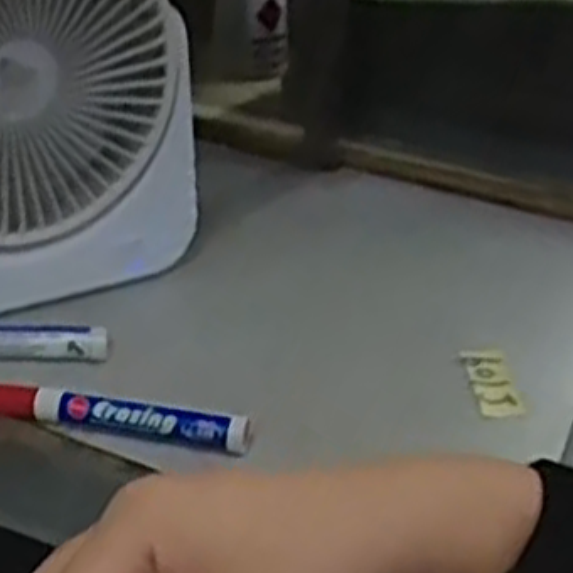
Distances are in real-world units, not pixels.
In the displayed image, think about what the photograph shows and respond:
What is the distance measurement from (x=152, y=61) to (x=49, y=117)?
6.5 cm

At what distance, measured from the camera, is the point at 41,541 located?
459 millimetres

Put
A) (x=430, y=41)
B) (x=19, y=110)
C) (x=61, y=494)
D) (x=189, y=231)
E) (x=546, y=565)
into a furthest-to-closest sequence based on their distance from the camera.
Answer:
(x=430, y=41)
(x=189, y=231)
(x=19, y=110)
(x=61, y=494)
(x=546, y=565)

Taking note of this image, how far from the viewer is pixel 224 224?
2.299ft

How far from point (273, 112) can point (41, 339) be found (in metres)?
0.36

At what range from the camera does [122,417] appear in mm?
522

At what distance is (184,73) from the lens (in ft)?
2.02

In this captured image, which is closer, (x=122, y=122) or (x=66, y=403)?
(x=66, y=403)

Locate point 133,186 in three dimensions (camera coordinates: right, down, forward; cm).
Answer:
(-8.2, -5.4, 63.3)

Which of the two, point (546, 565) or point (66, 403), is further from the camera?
point (66, 403)

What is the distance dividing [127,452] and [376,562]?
0.635 ft

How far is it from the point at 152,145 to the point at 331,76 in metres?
0.23

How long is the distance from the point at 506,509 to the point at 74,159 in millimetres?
335

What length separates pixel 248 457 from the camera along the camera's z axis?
0.52 meters

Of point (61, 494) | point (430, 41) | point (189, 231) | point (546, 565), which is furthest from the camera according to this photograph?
point (430, 41)

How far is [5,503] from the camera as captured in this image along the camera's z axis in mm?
485

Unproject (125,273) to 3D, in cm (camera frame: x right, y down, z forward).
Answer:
(-9.1, -0.7, 65.7)

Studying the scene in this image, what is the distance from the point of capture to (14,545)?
18.13 inches

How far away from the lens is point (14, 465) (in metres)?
0.52

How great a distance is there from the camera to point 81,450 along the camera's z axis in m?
0.53

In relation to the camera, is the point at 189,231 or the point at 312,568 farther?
the point at 189,231

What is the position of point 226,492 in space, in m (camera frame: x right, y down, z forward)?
(-0.018, 0.063, 0.354)

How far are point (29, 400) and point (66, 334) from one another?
0.188 ft
